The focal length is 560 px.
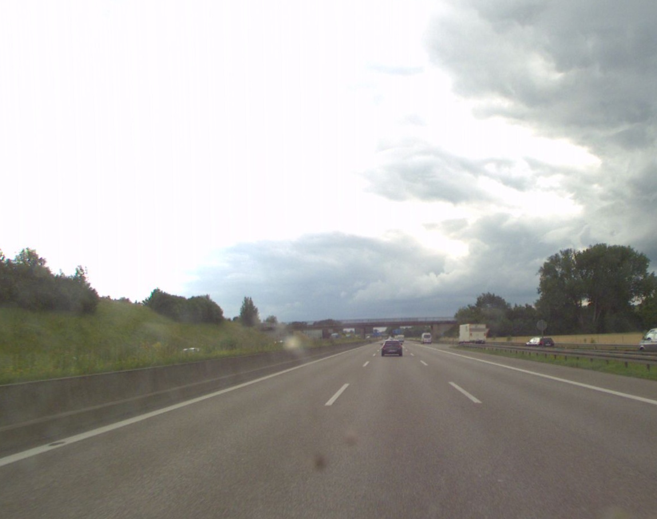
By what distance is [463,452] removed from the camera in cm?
698

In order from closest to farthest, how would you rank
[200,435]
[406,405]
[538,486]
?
[538,486] < [200,435] < [406,405]

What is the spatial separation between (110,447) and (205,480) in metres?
3.00

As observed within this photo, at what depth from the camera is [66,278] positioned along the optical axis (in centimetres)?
7566

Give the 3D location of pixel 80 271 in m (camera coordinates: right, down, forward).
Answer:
(-33.66, 2.04, 81.07)

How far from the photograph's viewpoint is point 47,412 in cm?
967

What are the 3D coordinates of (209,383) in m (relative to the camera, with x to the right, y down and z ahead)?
(-3.67, 3.88, 17.62)

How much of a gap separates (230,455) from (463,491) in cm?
347

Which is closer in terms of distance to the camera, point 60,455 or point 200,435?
point 60,455

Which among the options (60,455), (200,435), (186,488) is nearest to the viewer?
(186,488)

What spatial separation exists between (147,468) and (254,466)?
1.31m

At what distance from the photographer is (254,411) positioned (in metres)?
12.1

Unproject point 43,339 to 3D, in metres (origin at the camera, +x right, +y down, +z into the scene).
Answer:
(-28.32, 8.20, 58.62)

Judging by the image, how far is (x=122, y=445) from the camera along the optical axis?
8513 millimetres

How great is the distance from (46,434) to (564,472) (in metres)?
8.18

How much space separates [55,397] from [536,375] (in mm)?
16623

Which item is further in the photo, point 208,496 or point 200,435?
point 200,435

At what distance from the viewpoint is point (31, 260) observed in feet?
227

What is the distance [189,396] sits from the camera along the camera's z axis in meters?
15.8

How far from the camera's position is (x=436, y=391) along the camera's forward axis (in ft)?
50.3

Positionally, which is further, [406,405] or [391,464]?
[406,405]

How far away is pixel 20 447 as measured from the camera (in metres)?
8.69

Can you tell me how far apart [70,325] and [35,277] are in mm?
6450
